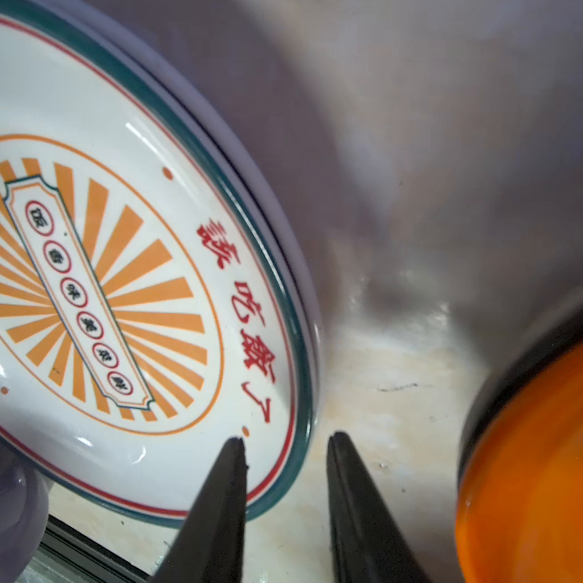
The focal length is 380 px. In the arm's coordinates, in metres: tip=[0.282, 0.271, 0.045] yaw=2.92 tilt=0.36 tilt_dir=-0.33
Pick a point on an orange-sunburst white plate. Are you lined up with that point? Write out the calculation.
Orange-sunburst white plate: pixel (85, 266)
Spot straight below the gripper: (301, 410)
Gap right in the picture ≈ -0.076 m
Gap up in the picture ≈ 0.025 m
Picture right, in the arm's axes = (cos(yaw), sin(yaw)) = (cos(2.92), sin(2.92)) = (-0.976, 0.220)
Picture up, in the arm's axes = (-sin(yaw), cos(yaw)) = (-0.220, -0.976)
Move = gap right × picture right + gap up × picture up = -0.076 × (-0.976, 0.220) + 0.025 × (-0.220, -0.976) = (0.069, -0.041) m
Target = tip + move = (0.282, 0.271) + (0.069, -0.041) = (0.351, 0.230) m
Distance to move = √(0.069² + (-0.041)²) = 0.080 m
Lined up (within 0.02 m)? 0.080 ≥ 0.02, so no
